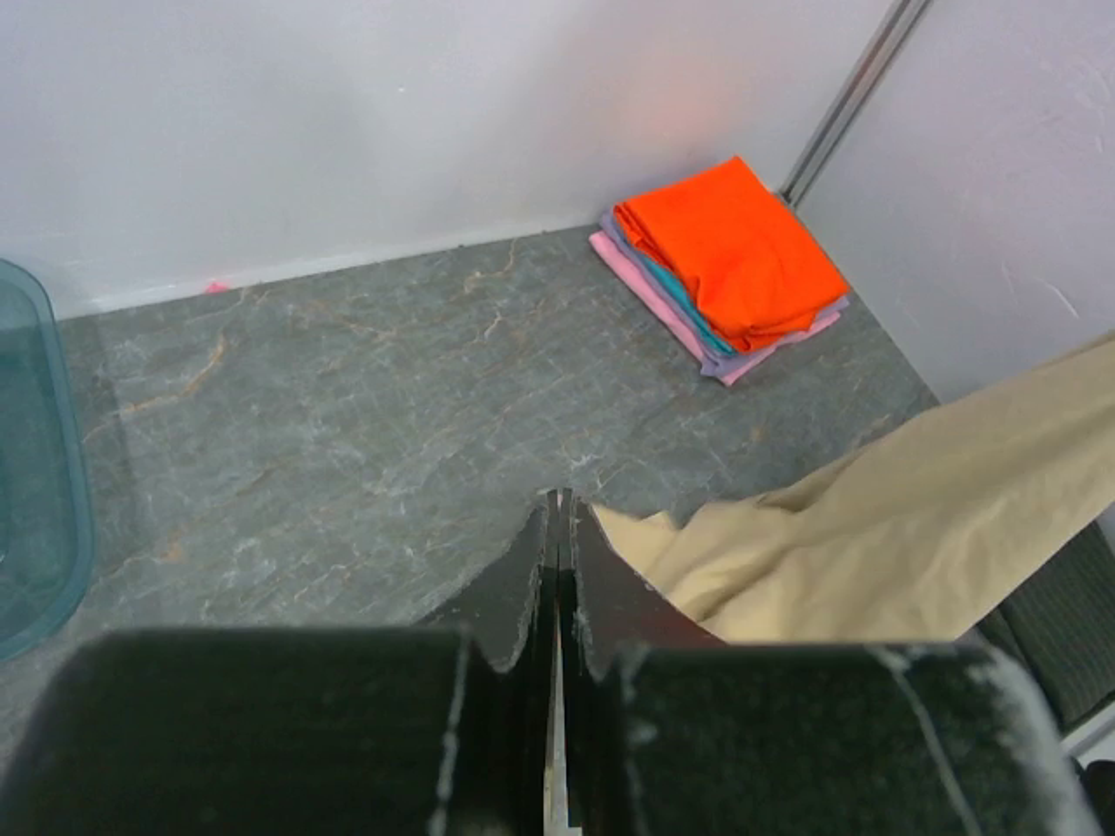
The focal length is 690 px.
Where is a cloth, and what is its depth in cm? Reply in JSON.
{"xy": [750, 265], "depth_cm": 78.1}
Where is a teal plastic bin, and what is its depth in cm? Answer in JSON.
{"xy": [44, 492], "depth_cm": 55.9}
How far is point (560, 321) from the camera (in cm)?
77.2
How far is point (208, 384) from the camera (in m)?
0.641
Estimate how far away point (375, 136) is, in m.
0.641
